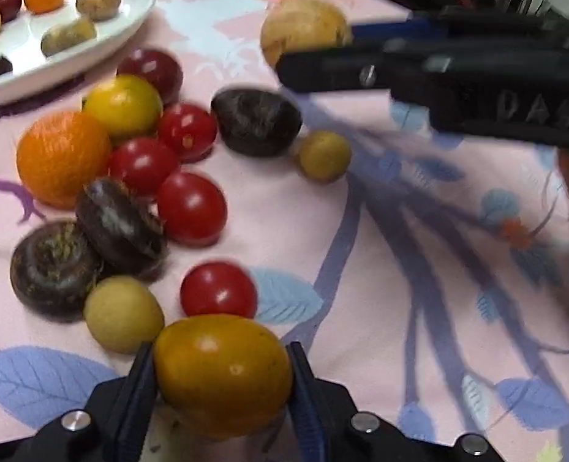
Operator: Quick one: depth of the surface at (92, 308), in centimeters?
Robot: 11.3 cm.
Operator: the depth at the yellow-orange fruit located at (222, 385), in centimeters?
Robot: 8.9 cm.
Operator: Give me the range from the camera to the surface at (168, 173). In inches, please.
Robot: 6.3 in.
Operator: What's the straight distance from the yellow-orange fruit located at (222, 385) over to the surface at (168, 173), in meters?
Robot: 0.102 m.
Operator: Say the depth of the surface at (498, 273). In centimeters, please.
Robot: 18.5 cm.
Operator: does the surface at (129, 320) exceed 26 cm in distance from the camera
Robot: No.
